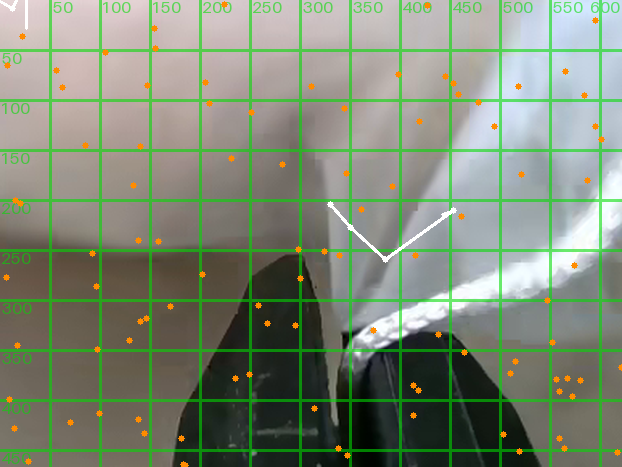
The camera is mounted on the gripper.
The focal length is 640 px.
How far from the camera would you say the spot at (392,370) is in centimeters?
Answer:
7.0 centimetres.
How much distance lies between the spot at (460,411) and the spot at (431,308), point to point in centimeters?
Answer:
1.5 centimetres.
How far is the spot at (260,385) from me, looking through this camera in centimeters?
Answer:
6.5 centimetres.
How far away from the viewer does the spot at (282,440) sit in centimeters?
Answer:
6.0 centimetres.
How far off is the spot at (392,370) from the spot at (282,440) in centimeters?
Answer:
1.6 centimetres.
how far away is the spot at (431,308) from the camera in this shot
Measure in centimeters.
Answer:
7.8 centimetres.
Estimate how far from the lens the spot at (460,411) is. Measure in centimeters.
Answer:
6.6 centimetres.
